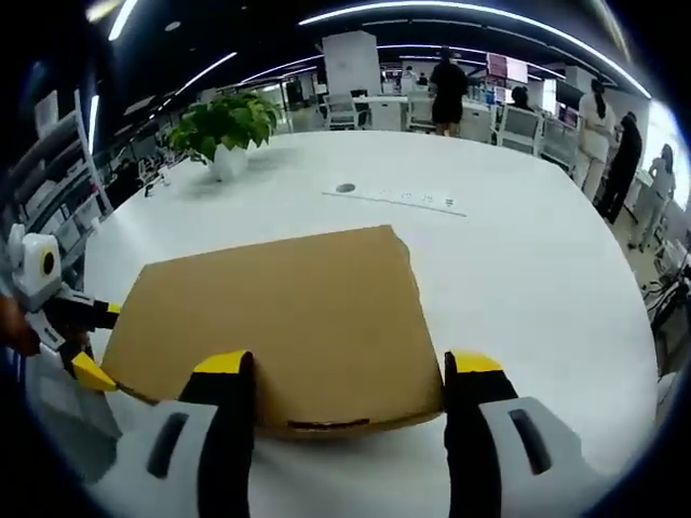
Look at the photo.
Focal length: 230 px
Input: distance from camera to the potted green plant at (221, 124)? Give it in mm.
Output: Close to 505 millimeters.
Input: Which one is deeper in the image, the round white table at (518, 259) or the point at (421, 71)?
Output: The point at (421, 71) is more distant.
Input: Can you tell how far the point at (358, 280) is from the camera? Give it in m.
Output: 0.151 meters.
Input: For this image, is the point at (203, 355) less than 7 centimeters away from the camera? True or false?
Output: false
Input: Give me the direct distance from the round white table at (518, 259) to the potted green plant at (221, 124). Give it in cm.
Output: Estimated: 76.1 centimeters.
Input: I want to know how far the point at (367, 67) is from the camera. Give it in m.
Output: It's roughly 3.948 meters from the lens.
